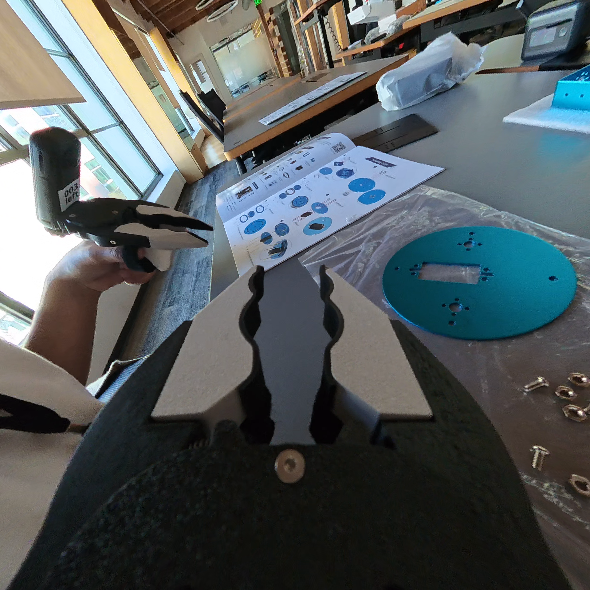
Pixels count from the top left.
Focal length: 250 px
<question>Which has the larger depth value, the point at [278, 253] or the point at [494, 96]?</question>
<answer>The point at [494, 96]</answer>
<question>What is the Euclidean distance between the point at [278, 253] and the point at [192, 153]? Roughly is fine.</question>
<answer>507 centimetres</answer>
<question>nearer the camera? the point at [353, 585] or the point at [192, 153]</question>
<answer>The point at [353, 585]</answer>
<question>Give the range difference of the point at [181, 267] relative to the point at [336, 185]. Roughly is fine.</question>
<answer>187 centimetres</answer>
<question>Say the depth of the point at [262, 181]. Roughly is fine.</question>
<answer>50 centimetres</answer>
